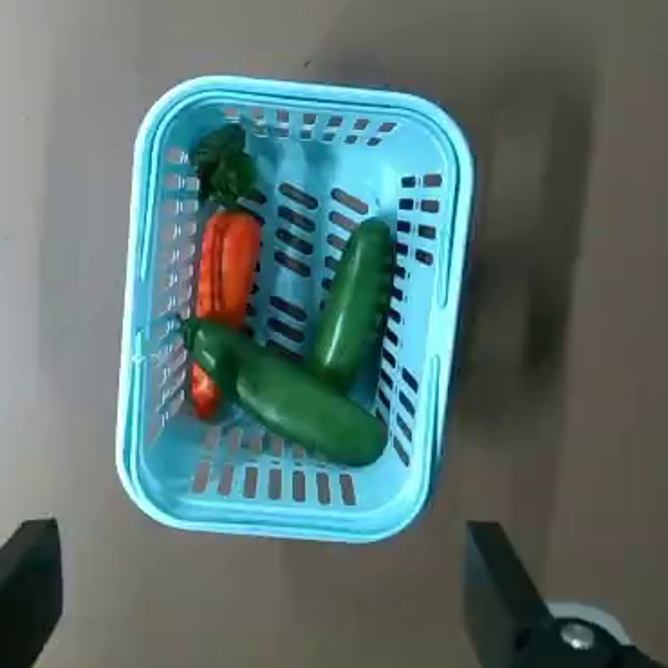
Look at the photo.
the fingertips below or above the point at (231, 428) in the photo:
below
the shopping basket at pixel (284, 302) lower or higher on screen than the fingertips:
higher
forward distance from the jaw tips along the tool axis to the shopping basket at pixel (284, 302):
414 millimetres
